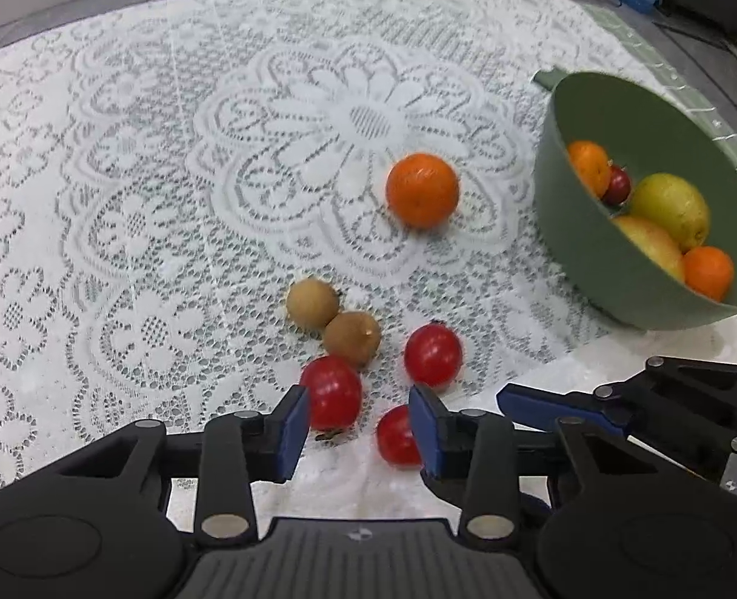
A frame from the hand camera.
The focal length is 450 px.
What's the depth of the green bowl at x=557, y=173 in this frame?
225 mm
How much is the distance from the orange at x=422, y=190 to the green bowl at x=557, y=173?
76 mm
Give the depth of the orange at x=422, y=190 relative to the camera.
246 mm
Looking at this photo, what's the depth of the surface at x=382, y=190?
284 mm
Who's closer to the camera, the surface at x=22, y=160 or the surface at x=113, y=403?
the surface at x=113, y=403
